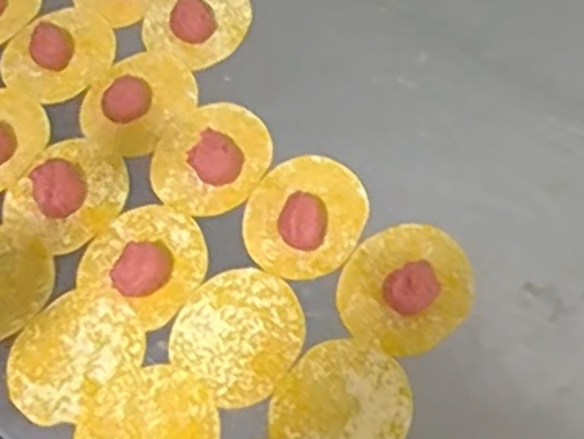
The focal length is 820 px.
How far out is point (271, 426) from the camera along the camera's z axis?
50.4 cm

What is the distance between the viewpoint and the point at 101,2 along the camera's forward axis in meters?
0.65

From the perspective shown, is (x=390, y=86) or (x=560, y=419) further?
(x=390, y=86)

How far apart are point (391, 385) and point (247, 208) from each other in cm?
15.3

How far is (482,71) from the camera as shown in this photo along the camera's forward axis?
23.01 inches

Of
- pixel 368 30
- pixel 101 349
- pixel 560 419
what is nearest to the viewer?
pixel 560 419

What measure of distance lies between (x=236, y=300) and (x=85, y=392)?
107mm

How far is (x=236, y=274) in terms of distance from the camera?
0.55 meters

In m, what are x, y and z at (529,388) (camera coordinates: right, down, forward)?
(0.142, 0.101, 0.491)

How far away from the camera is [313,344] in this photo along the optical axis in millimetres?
520

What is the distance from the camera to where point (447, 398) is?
49.6cm

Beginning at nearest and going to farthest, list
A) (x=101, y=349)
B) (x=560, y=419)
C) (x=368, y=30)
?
(x=560, y=419)
(x=101, y=349)
(x=368, y=30)

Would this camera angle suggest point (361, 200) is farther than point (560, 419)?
Yes

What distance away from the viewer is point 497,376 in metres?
0.50

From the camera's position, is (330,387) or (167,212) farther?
(167,212)

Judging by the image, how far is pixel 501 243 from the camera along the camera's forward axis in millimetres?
530

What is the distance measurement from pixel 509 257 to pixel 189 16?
29.9cm

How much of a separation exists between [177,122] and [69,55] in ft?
0.35

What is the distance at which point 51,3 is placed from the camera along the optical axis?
66.3cm

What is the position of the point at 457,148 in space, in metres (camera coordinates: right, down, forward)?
(0.114, -0.049, 0.560)

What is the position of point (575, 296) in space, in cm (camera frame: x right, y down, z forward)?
(17.8, 4.8, 51.1)

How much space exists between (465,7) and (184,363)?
0.33 m

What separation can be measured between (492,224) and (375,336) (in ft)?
0.35
